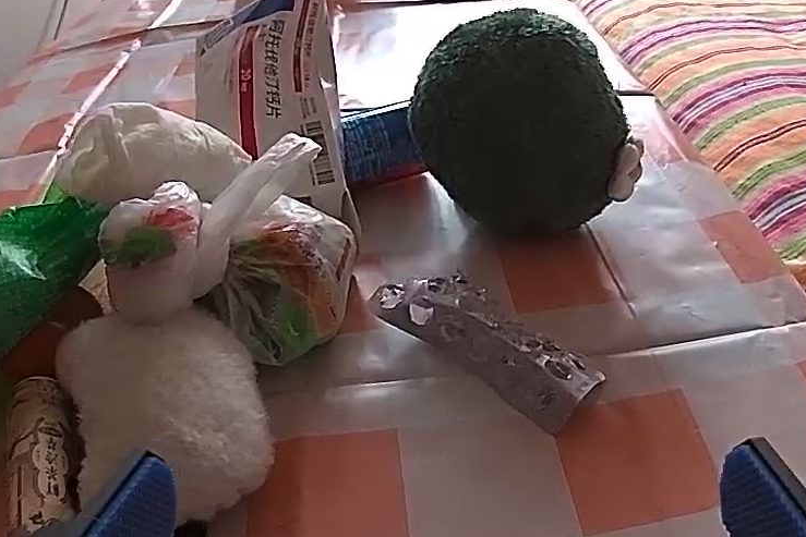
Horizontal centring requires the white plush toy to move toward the right.
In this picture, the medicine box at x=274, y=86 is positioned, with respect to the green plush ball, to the left.
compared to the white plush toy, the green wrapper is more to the left in this shot.
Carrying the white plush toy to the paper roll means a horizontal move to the left in the frame.
